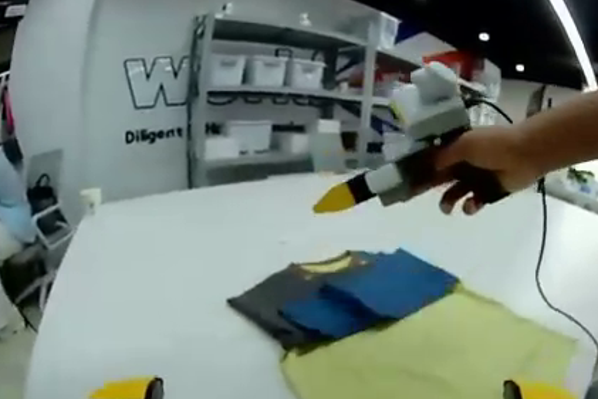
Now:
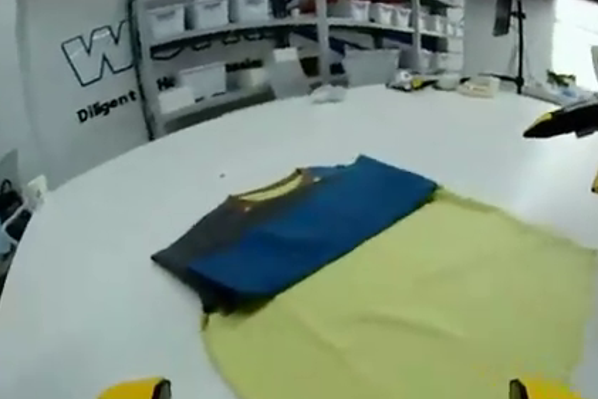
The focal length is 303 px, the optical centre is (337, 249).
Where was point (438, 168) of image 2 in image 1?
[460, 262]
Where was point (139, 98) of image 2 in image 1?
[186, 136]
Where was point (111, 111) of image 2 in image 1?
[157, 141]
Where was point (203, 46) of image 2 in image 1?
[254, 100]
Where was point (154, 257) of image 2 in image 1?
[229, 300]
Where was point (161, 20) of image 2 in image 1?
[222, 67]
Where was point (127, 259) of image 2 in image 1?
[197, 294]
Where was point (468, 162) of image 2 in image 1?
[483, 261]
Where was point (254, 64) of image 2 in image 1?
[297, 129]
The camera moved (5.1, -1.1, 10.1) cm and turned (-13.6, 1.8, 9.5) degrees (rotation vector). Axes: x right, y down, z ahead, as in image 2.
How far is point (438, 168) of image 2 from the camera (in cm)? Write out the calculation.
In image 1: (460, 262)
Lens distortion: too large to triangulate
Estimated depth ≈ 47.2 cm
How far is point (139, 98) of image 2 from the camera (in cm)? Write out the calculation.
In image 1: (186, 136)
Lens distortion: too large to triangulate
Estimated depth ≈ 186.9 cm
